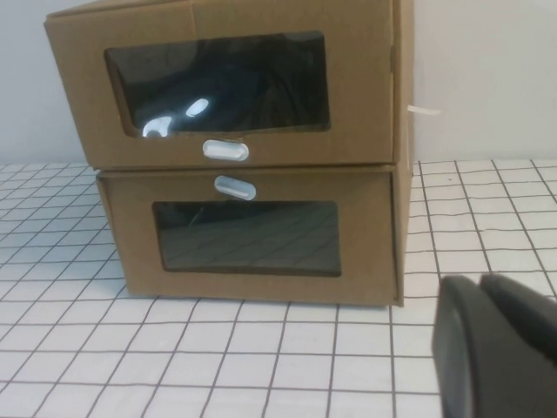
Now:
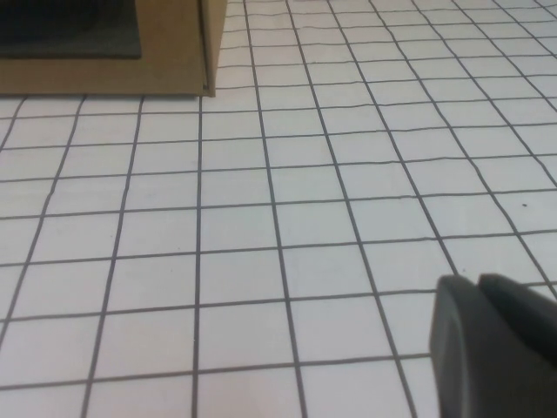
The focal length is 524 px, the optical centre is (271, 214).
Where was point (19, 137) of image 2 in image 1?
[239, 341]
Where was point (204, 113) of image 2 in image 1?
[394, 325]
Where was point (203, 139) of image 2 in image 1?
[394, 355]
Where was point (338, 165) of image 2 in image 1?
hidden
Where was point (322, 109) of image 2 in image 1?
hidden
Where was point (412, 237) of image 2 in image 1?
out of view
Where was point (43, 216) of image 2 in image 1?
out of view
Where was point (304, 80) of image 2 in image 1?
hidden
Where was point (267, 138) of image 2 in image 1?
hidden
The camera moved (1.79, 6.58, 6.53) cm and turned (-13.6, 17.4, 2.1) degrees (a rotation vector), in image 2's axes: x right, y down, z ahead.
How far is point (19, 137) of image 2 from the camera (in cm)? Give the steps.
In image 1: (239, 341)
Lens distortion: small
Without the rotation = (239, 341) rotated by (13.6, -17.4, -2.1) degrees = (76, 222)
Parallax in y = 222 - 137 = 85 px
Pixels from centre = 222 - 214 = 8 px
Depth = (focal length * move down - pixels from centre * move ahead) / parallax = (524 * 6.58 - 8 * 6.53) / 85 = (3447.92 - 52.24) / 85 = 3395.68 / 85 = 39.9 cm
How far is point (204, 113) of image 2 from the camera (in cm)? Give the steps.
In image 1: (394, 325)
Lens distortion: small
Without the rotation = (394, 325) rotated by (13.6, -17.4, -2.1) degrees = (233, 195)
Parallax in y = 195 - 113 = 82 px
Pixels from centre = 195 - 214 = -19 px
Depth = (focal length * move down - pixels from centre * move ahead) / parallax = (524 * 6.58 - (-19) * 6.53) / 82 = (3447.92 - (-124.07)) / 82 = 3571.99 / 82 = 43.6 cm
